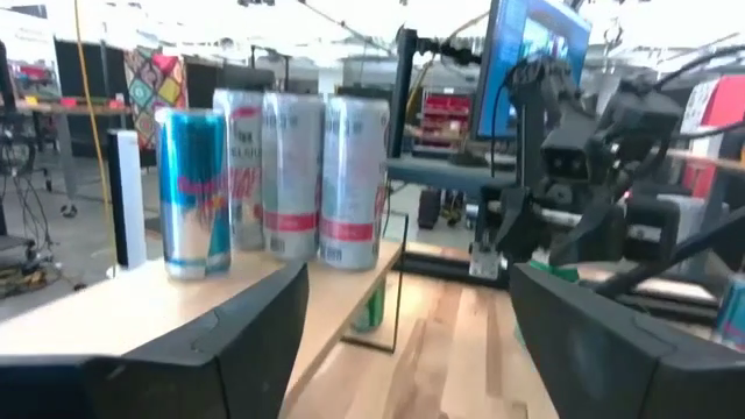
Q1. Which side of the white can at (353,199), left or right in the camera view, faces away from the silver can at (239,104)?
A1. right

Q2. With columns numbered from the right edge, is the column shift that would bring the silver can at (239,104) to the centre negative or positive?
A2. negative

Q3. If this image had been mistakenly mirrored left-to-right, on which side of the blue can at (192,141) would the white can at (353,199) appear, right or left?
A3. left

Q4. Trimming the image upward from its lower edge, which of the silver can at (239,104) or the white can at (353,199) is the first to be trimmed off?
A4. the white can

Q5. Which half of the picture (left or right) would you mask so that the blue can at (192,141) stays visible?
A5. right

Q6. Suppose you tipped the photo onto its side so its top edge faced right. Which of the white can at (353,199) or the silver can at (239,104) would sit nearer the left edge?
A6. the white can

